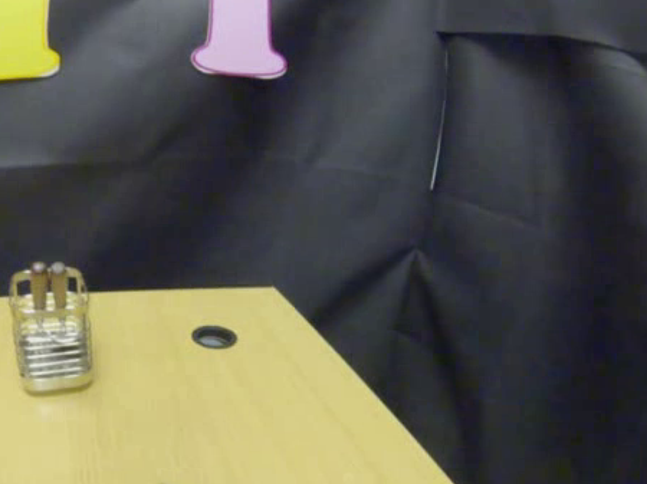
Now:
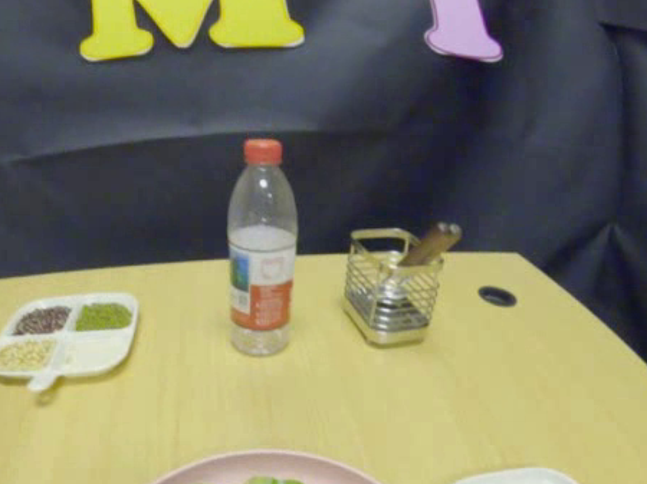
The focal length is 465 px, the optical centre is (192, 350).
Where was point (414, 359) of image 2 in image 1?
[68, 407]
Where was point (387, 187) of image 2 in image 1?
[137, 220]
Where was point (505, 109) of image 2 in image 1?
[291, 131]
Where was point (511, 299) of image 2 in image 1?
[230, 339]
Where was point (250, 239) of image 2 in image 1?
out of view
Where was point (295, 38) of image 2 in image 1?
[50, 67]
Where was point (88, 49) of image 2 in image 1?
out of view
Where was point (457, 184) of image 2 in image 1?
[224, 214]
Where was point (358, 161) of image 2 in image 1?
[100, 193]
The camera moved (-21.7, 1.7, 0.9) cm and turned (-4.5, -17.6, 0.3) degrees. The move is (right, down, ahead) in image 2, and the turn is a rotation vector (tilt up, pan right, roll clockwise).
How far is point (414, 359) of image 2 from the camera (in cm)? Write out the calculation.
In image 1: (68, 407)
Lens distortion: too large to triangulate
Estimated depth ≈ 44.3 cm
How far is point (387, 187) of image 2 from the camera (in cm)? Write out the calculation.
In image 1: (137, 220)
Lens distortion: too large to triangulate
Estimated depth ≈ 72.2 cm
